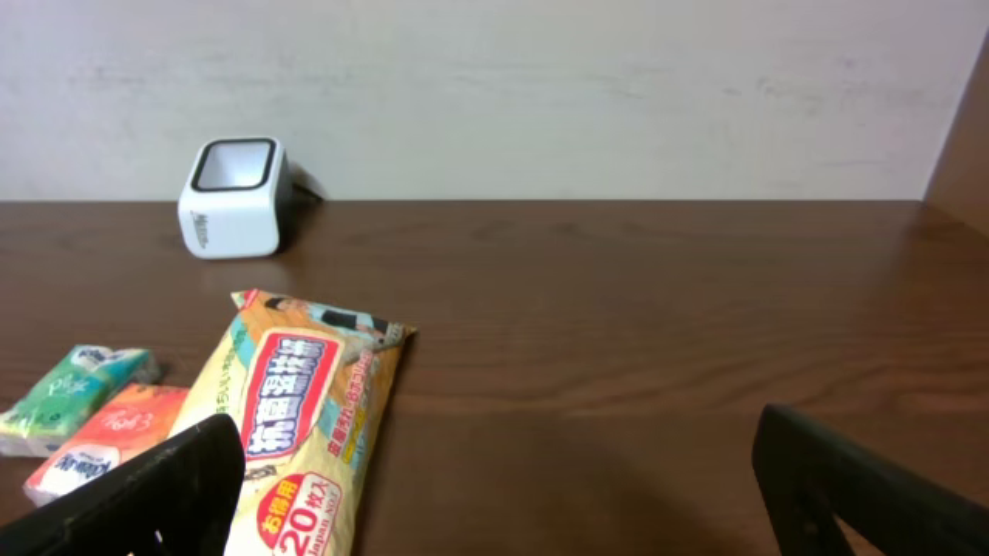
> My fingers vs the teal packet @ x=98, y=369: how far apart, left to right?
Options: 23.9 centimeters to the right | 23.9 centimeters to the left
23.9 centimeters to the left
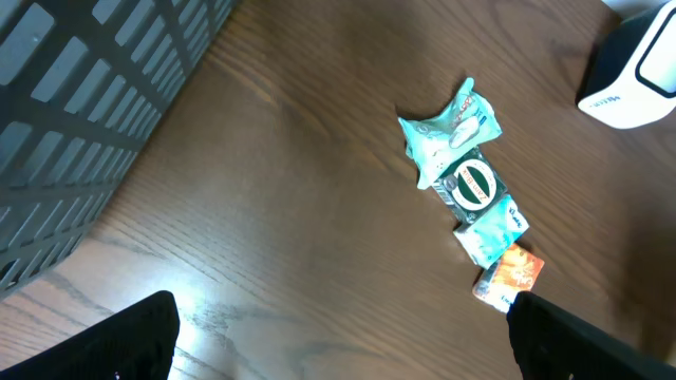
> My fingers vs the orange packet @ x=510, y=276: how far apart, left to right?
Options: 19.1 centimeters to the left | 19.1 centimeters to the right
19.1 centimeters to the right
